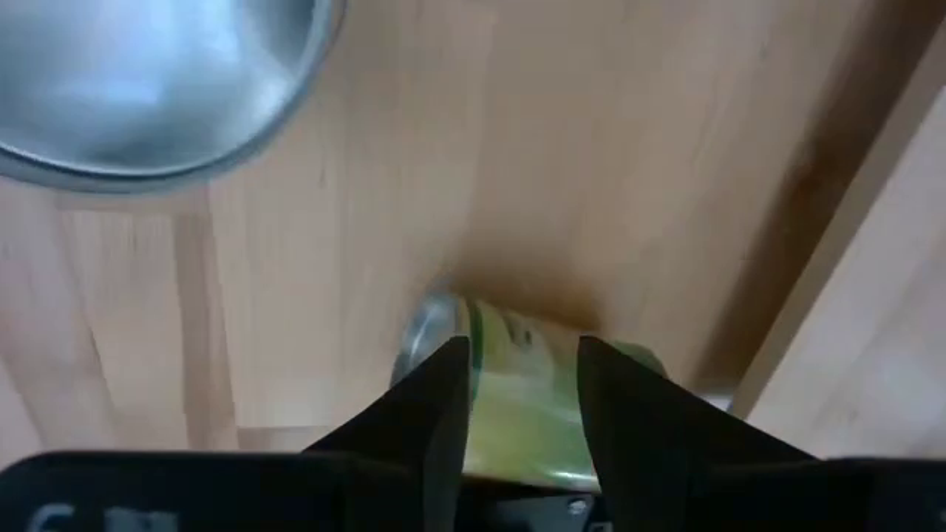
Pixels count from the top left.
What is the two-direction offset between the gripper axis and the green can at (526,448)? 0.7 cm right, 6.0 cm down
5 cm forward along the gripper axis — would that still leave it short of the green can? nope
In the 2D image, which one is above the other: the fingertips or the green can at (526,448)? the fingertips
